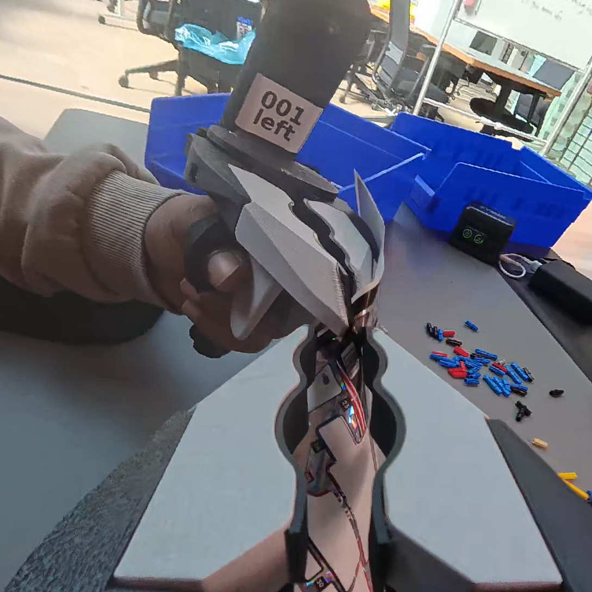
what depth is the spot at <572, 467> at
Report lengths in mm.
322 mm
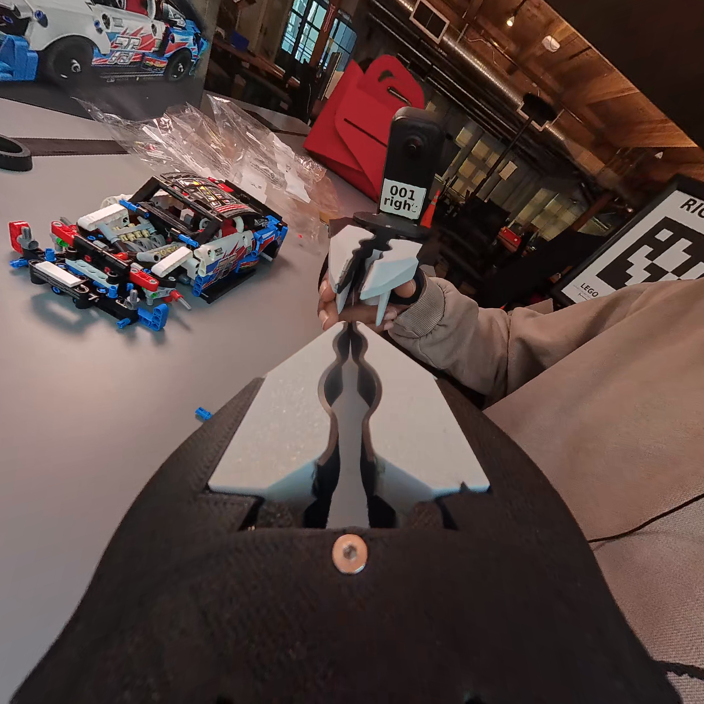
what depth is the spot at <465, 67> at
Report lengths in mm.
4998 mm
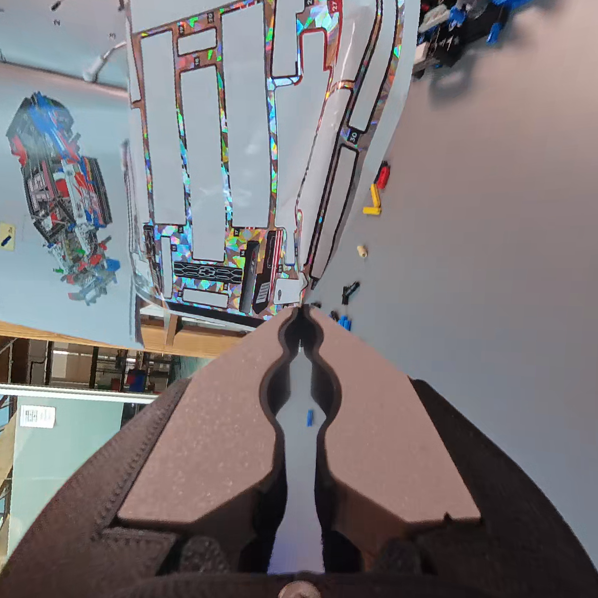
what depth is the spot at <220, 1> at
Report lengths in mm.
162 mm
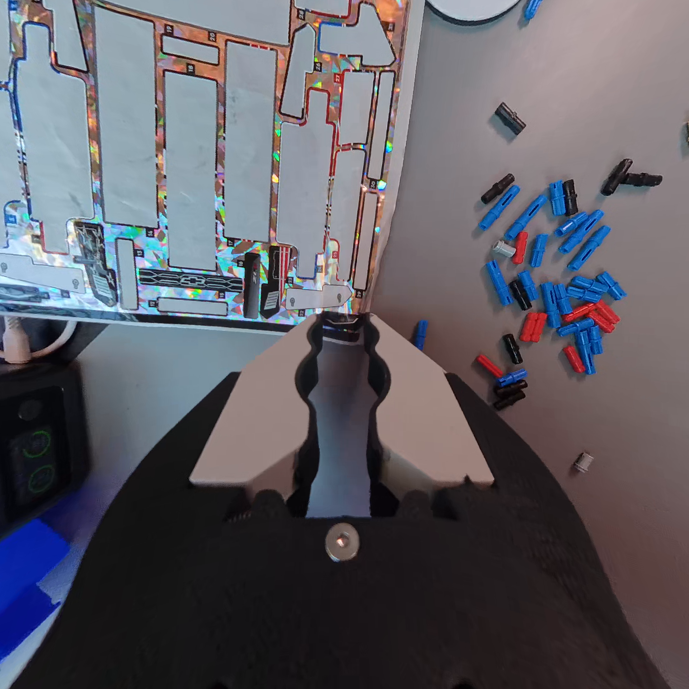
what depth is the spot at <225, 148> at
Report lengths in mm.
134 mm
